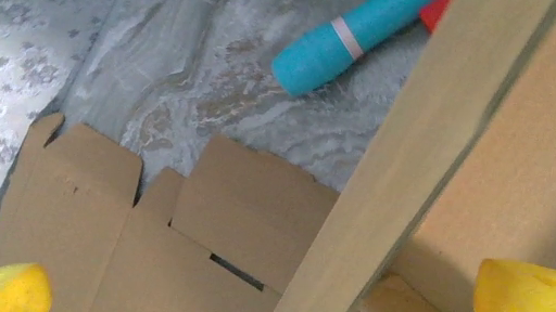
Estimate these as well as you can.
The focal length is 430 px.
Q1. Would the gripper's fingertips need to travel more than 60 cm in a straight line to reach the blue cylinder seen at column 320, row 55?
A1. No.

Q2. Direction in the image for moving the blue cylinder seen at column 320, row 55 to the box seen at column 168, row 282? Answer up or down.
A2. down

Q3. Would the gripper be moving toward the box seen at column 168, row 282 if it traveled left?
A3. Yes.

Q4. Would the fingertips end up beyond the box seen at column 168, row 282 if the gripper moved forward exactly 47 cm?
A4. Yes.

